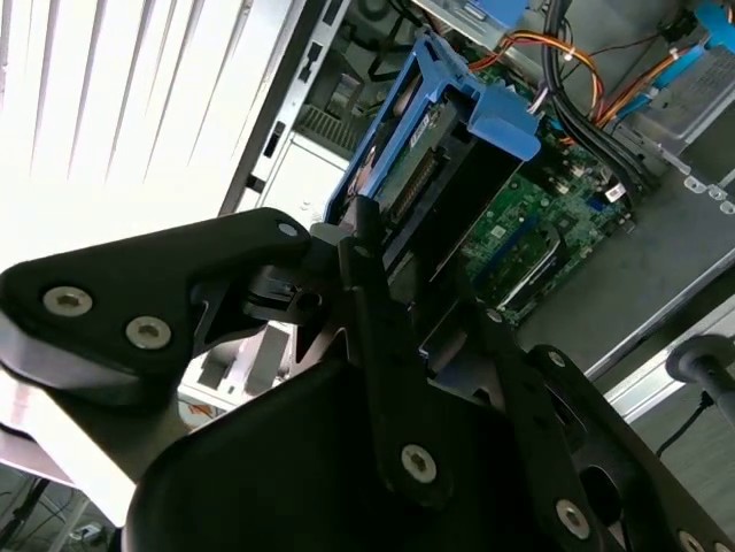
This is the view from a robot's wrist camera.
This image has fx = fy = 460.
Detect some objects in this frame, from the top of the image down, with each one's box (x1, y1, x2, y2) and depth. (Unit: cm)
- black cable bundle: [542, 0, 655, 205], 37.4 cm
- orange wire: [469, 31, 604, 110], 33.1 cm
- orange wire: [596, 48, 689, 128], 35.3 cm
- green motherboard: [463, 68, 634, 325], 47.5 cm

